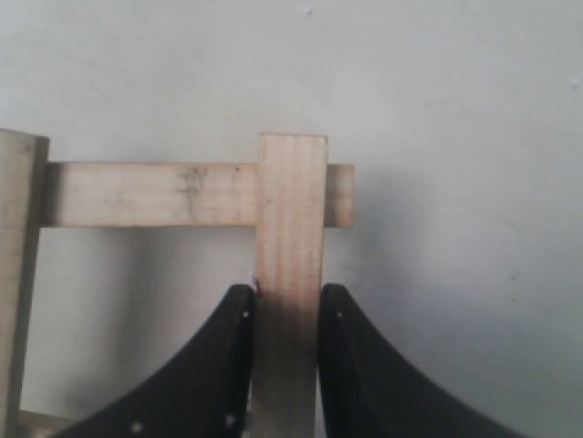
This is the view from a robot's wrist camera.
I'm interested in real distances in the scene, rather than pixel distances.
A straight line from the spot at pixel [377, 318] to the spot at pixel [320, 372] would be 9.9 cm long.
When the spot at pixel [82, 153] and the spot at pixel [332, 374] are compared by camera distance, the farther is the spot at pixel [82, 153].
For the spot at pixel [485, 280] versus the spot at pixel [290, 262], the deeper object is the spot at pixel [485, 280].
